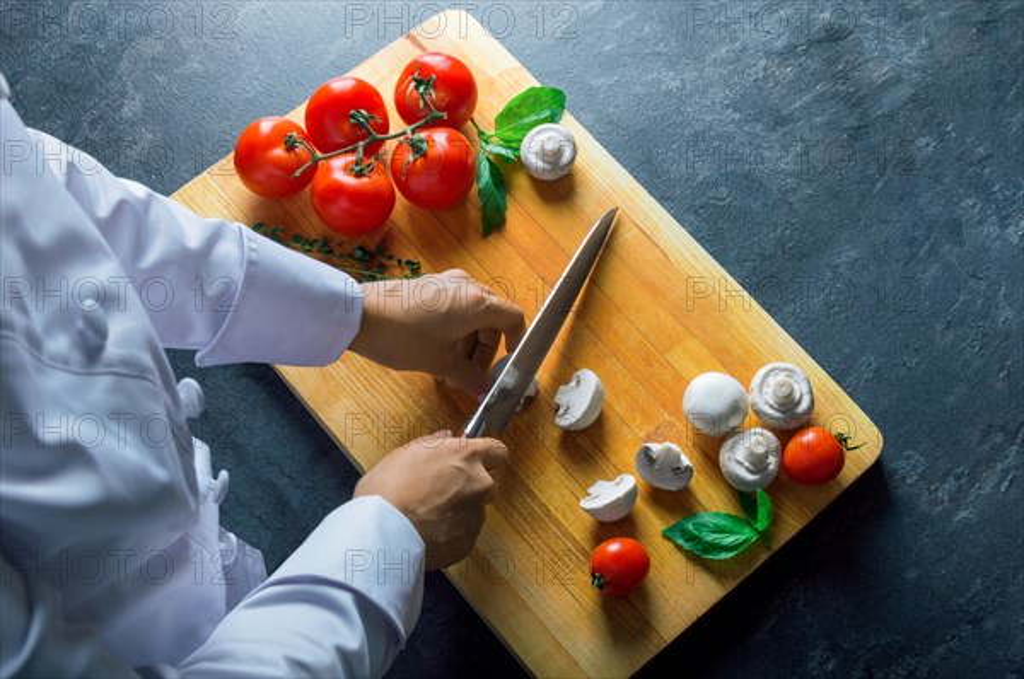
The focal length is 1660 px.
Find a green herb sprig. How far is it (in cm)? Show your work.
Position in the image: (347, 256)
Edges: (253, 229), (420, 275)
Apparent span = √((420 − 253)² + (275 − 229)²) = 173 px
Physical span ≈ 13.8 cm
Depth = focal length × physical span / apparent span = 1660 × 13.8 / 173 = 132.4 cm
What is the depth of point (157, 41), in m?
1.532
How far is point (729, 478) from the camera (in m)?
1.280
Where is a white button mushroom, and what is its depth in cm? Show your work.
Position in the image: (750, 459)
Edges: (731, 485), (770, 432)
Apparent span = √((770 − 731)² + (485 − 432)²) = 66 px
Physical span ≈ 5.0 cm
Depth = focal length × physical span / apparent span = 1660 × 5.0 / 66 = 125.8 cm
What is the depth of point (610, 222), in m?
1.316
